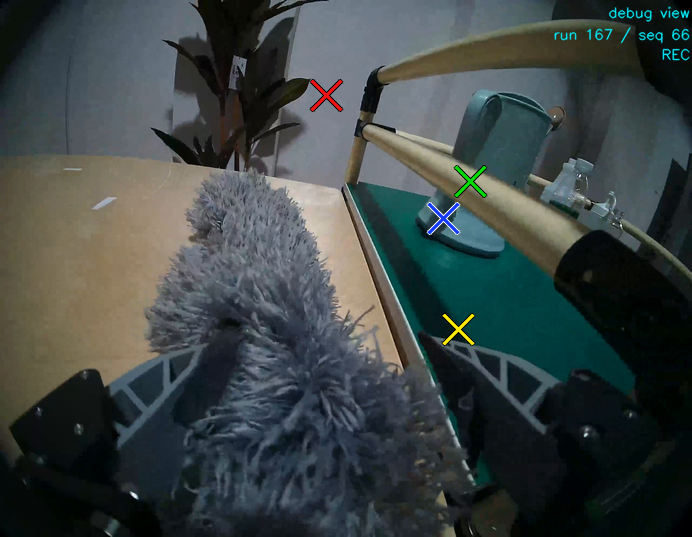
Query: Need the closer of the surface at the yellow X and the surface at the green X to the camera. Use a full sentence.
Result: Between the surface at the yellow X and the surface at the green X, the one more in the foreground is the surface at the green X.
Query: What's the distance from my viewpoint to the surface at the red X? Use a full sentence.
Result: The distance between the camera and the surface at the red X comes out to 1.309 m.
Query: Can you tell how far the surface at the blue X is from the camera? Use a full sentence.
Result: The surface at the blue X sits 0.368 m from the camera.
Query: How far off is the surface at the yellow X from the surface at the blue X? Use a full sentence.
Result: The surface at the blue X and the surface at the yellow X are 0.199 m apart.
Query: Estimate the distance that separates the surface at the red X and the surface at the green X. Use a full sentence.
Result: distance from the surface at the red X to the surface at the green X is roughly 1.438 m
